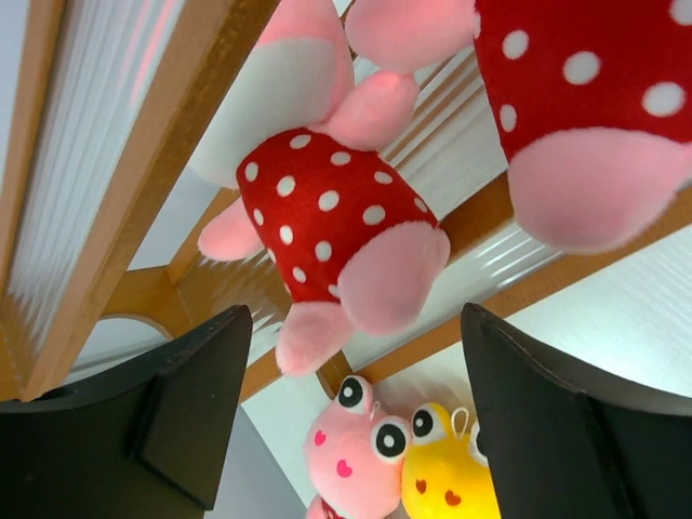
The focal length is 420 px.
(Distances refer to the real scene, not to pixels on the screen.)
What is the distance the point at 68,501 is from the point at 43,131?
17.1 centimetres

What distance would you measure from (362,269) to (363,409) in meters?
0.29

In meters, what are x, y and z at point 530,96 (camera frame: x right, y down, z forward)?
(0.048, -0.044, 0.113)

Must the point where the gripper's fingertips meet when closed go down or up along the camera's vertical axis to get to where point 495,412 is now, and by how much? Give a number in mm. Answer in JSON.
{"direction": "down", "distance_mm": 21}

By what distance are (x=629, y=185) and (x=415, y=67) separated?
78 mm

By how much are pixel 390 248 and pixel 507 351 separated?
0.207ft

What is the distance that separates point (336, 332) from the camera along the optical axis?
0.18 meters

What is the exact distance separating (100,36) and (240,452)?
2.173ft

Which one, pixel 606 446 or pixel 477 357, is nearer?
pixel 606 446

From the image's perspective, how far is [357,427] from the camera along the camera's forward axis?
397mm

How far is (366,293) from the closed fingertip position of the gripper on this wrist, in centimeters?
0.9

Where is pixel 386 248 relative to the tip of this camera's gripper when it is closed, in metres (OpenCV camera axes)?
(0.012, -0.024, 0.004)

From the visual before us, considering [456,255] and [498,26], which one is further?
[456,255]

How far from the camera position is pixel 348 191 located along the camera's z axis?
16.2 centimetres

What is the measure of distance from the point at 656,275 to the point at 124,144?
31.5cm

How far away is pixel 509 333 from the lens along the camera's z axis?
4.35 inches

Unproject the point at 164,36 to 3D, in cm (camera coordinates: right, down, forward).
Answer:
(-4.4, -5.3, 9.9)

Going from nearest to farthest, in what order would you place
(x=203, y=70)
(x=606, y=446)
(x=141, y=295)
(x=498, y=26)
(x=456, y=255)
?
1. (x=606, y=446)
2. (x=203, y=70)
3. (x=498, y=26)
4. (x=456, y=255)
5. (x=141, y=295)

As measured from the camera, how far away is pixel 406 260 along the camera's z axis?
15.1 centimetres

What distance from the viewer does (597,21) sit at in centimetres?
9.9

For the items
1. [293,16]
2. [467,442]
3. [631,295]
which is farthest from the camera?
[467,442]

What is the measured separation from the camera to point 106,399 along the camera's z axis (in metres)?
0.07

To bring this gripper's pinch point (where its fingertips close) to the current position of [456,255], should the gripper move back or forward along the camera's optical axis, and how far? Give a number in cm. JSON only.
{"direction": "forward", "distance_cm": 5.5}

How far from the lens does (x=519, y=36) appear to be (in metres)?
0.11

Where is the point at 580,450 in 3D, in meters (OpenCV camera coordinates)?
(0.037, 0.031, 0.068)

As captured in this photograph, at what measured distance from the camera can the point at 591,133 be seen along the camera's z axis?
103 millimetres

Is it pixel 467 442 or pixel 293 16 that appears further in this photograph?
pixel 467 442
